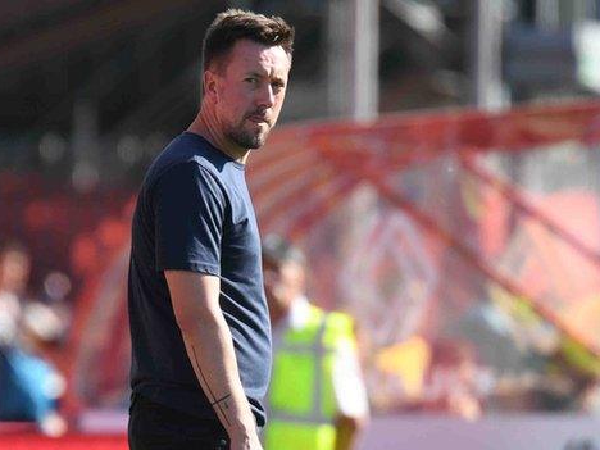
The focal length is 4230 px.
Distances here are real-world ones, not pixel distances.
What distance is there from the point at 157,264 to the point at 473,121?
11.9m

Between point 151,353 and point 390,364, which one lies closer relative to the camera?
point 151,353

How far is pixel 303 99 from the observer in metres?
41.9

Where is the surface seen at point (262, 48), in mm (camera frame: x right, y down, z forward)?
(-81, -380, 9086)

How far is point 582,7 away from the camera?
4356 cm

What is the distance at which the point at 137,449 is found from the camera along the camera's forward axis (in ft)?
29.6

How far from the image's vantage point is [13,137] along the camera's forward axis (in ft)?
162

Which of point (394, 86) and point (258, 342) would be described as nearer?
point (258, 342)

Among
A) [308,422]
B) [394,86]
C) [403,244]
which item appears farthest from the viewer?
[394,86]

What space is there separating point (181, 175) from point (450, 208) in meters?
13.7

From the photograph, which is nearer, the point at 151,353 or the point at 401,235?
the point at 151,353

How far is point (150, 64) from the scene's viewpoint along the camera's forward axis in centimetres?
4647

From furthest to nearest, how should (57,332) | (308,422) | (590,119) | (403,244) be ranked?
(57,332) → (403,244) → (590,119) → (308,422)

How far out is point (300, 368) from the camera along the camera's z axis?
1513cm

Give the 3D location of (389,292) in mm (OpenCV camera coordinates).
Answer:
(485, 370, 23046)

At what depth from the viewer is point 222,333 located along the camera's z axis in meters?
8.66

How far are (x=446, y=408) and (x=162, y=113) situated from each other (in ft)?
85.5

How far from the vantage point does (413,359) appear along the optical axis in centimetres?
2219

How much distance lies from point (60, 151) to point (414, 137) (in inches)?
803

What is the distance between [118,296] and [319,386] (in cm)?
844

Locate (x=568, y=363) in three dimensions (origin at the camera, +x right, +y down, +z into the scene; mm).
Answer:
(1343, 692, 21155)

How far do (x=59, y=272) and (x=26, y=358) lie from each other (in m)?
16.5

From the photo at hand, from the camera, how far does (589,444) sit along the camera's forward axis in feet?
62.0
